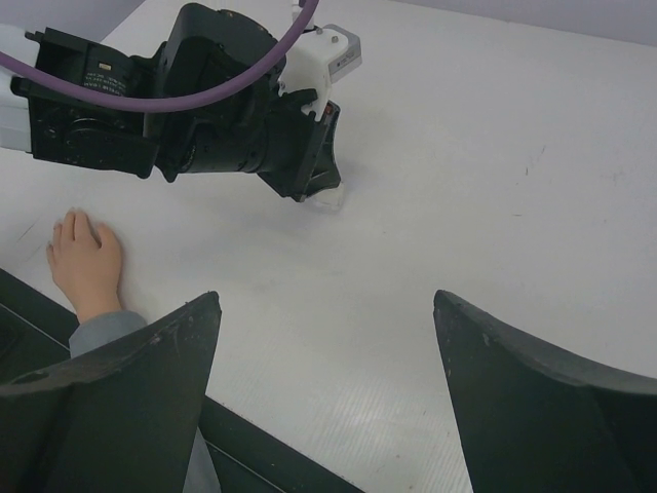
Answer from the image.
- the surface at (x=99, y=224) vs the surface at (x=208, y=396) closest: the surface at (x=208, y=396)
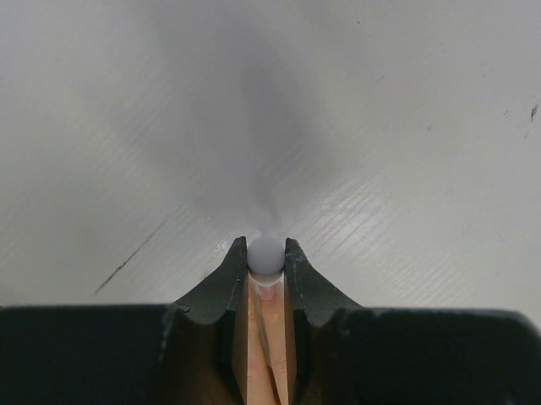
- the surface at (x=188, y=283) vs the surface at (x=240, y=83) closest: the surface at (x=240, y=83)
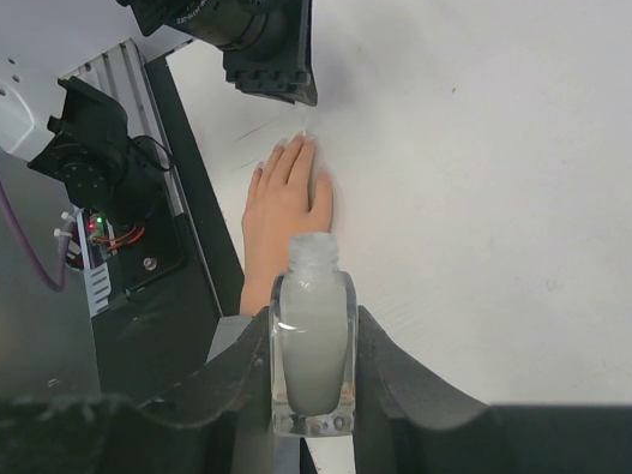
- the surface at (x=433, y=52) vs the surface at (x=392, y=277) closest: the surface at (x=392, y=277)
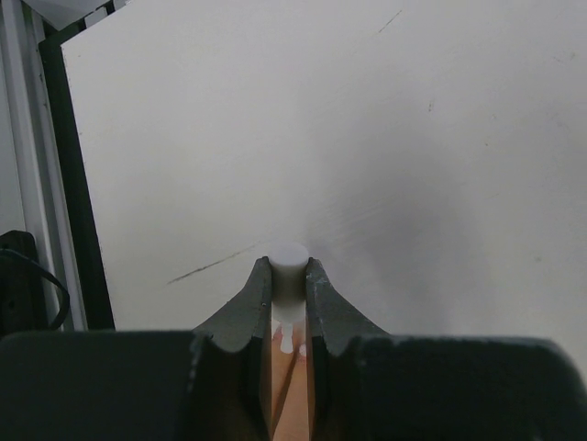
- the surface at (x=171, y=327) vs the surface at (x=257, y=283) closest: the surface at (x=257, y=283)
